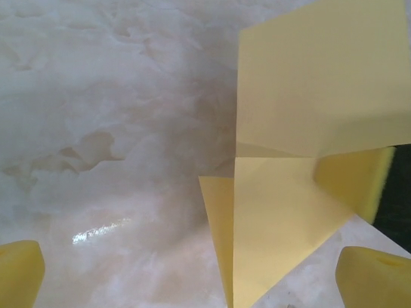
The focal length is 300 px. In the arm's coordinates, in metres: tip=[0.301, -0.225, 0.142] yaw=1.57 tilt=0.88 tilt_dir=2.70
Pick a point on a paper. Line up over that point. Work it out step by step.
Paper: at (291, 216)
Going straight down, the gripper lands at: (103, 251)
Gap right in the image: about 0.073 m
Gap up in the image: about 0.019 m
Image right, in the arm's axes = (cos(yaw), sin(yaw)) = (cos(1.57), sin(1.57)) = (0.001, 1.000)
Image up, in the arm's axes = (-sin(yaw), cos(yaw)) = (-1.000, 0.001)
Move = gap right * image right + gap up * image up = 0.073 * (0.001, 1.000) + 0.019 * (-1.000, 0.001) = (-0.019, 0.073) m
Target = tip + move = (0.301, -0.225) + (-0.019, 0.073) = (0.282, -0.152) m
Distance to move = sqrt((-0.019)^2 + 0.073^2) = 0.075 m
Lined up before moving (within 0.02 m)? 0.075 >= 0.02, so no
